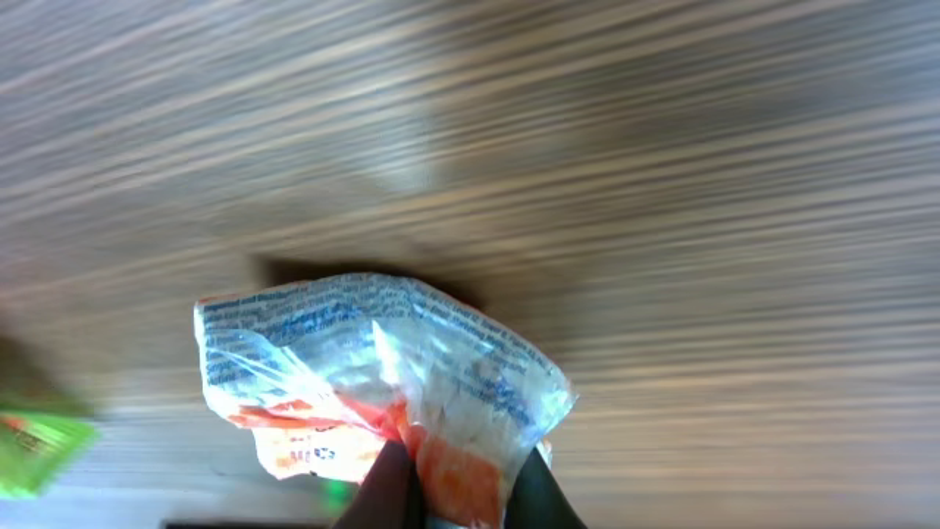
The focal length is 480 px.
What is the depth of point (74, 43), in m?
0.058
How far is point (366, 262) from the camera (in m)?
0.086
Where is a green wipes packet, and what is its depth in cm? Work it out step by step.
Location: (44, 440)
Edge pixels: (48, 415), (48, 484)
Size in the image = 484 - 415 = 69 px
Real size ≈ 2.3 cm
Depth = focal length × real size / size in the image = 480 × 2.3 / 69 = 16.0 cm
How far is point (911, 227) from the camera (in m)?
0.070
